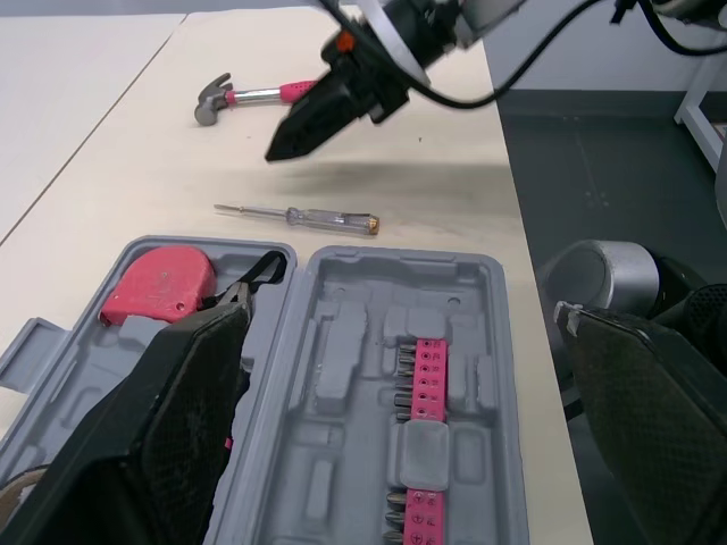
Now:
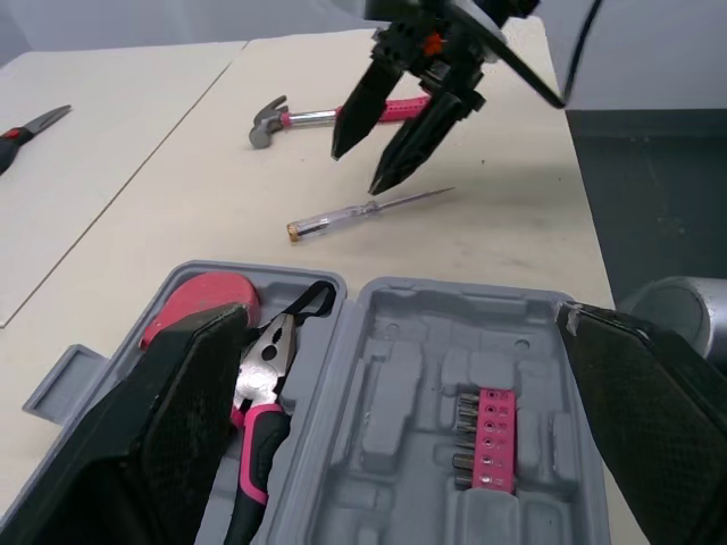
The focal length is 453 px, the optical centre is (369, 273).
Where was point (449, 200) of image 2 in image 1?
[389, 175]
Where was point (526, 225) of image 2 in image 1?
[458, 197]
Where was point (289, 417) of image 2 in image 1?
[248, 373]
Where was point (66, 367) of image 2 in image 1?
[26, 340]
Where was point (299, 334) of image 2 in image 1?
[254, 300]
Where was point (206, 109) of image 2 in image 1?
[147, 85]
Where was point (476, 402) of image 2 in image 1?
[413, 351]
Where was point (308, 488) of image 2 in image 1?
[269, 431]
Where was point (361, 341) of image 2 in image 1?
[312, 303]
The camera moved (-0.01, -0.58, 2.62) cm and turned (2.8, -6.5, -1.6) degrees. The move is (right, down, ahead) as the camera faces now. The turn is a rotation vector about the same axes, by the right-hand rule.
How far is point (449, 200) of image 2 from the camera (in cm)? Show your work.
Same point in image 1: (389, 175)
Lens distortion: small
With the camera's turn undone = (389, 175) rotated by (-2.8, 6.5, 1.6) degrees = (443, 198)
Parallax in x = 443 - 449 = -6 px, too small to triangulate
Estimated depth ≈ 33.7 cm
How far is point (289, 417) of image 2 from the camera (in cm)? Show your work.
Same point in image 1: (248, 373)
Lens distortion: small
With the camera's turn undone = (248, 373) rotated by (-2.8, 6.5, 1.6) degrees = (298, 391)
Parallax in y = 391 - 417 = -26 px
Pixels from centre = 391 - 273 = 118 px
Depth = (focal length × move down - pixels from centre × move ahead) / parallax = (453 × (-0.58) - 118 × 2.62) / (-26) = (-262.74 - 309.16) / (-26) = -571.9 / (-26) = 22.0 cm
